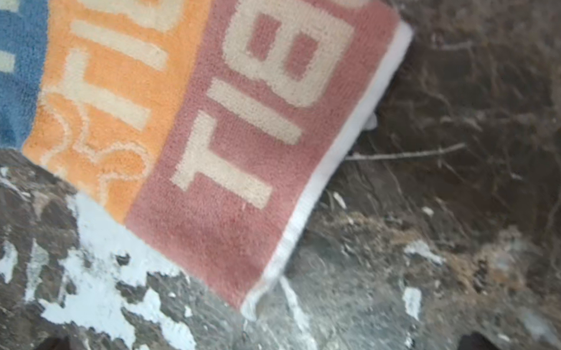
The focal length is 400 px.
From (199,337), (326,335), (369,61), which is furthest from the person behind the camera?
(199,337)

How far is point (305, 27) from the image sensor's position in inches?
5.32

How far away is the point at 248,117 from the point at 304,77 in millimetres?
27

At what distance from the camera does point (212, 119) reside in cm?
15.5

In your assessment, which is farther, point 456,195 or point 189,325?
point 189,325

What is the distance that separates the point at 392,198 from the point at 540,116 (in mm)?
58

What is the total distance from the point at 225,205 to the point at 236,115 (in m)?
0.036

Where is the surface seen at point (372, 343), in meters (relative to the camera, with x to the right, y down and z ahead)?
(0.037, 0.063, 0.171)

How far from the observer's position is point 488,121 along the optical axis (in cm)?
14.7

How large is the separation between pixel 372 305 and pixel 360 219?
0.033 metres

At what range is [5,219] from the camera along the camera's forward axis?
240mm

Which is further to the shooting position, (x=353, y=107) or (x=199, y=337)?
(x=199, y=337)

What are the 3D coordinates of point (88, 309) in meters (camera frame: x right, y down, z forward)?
(-0.107, 0.069, 0.223)

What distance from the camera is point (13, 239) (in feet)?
0.784

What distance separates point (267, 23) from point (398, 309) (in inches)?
4.56

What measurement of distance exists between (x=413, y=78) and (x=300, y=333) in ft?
0.367

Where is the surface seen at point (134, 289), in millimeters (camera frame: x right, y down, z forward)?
(-77, 55, 211)

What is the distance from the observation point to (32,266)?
0.772 feet

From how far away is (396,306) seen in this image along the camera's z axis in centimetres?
16.6

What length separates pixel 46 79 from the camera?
0.532 feet

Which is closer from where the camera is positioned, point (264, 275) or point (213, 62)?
point (213, 62)

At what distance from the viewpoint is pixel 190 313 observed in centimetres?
20.0

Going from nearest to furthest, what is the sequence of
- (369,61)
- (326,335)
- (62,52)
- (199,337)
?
(369,61), (62,52), (326,335), (199,337)
